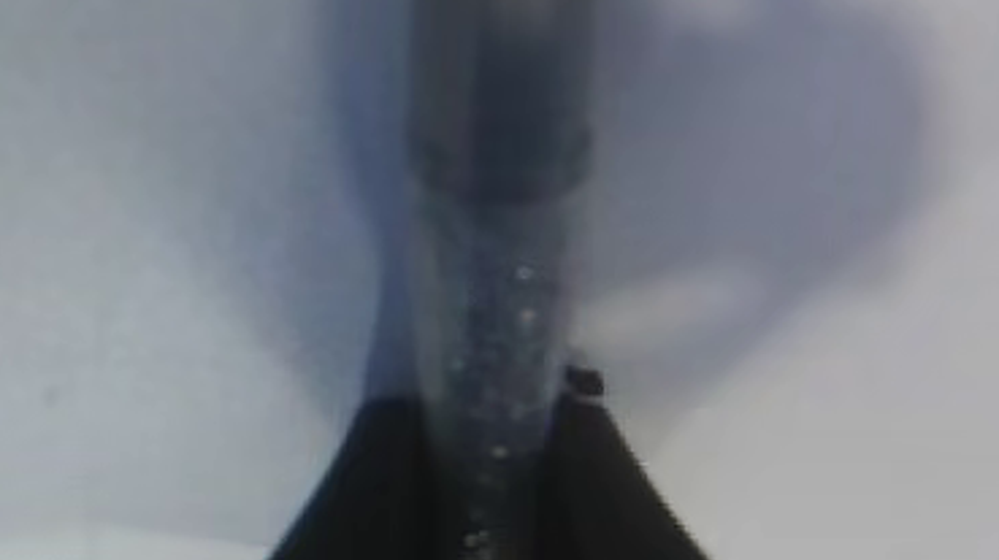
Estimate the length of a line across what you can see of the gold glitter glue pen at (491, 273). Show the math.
Actual size: about 1.2 cm
Edge pixels: (415, 271), (567, 276)
Size in the image = sqrt((567 - 415)^2 + (276 - 271)^2) = 152 px
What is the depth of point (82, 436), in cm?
11.3
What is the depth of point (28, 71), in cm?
9.8
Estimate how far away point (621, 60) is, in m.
0.102
